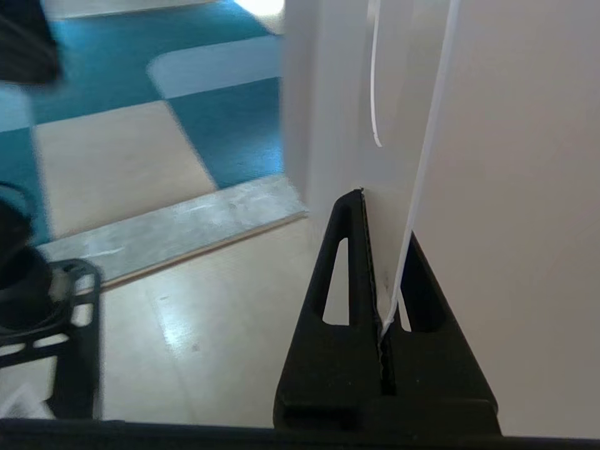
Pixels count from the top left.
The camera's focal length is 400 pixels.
The point at (x=77, y=27) sits two thousand three hundred ninety-seven millimetres from the camera.
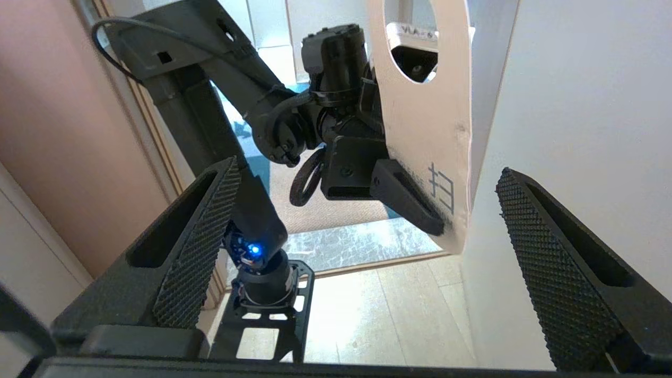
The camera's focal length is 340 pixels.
The point at (x=519, y=18) sits seven hundred sixteen millimetres from the camera.
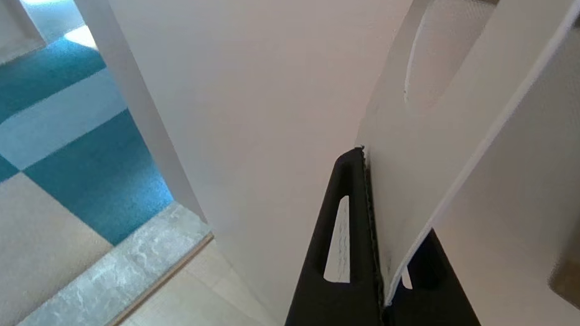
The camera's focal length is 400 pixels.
The point at (x=333, y=145) sits three hundred eight millimetres from the camera.
